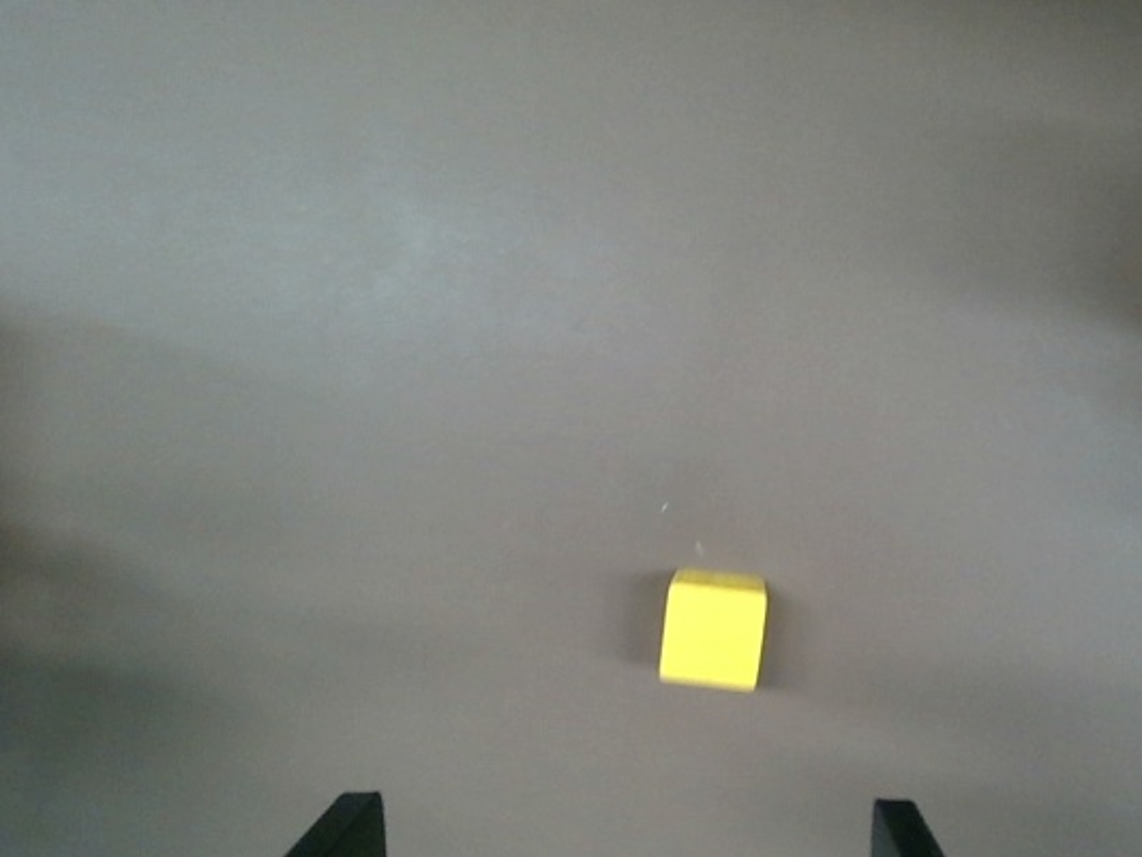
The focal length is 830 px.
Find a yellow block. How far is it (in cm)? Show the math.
Pixel: (716, 611)
Endpoints: (664, 623), (762, 635)
Size in the image = sqrt((762 - 664)^2 + (635 - 623)^2) = 99 px
Actual size: about 4.9 cm
Distance = focal length * actual size / size in the image = 830 * 4.9 / 99 = 41.1 cm
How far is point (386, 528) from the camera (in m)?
0.469
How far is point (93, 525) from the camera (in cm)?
47.9
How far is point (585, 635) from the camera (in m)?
0.468
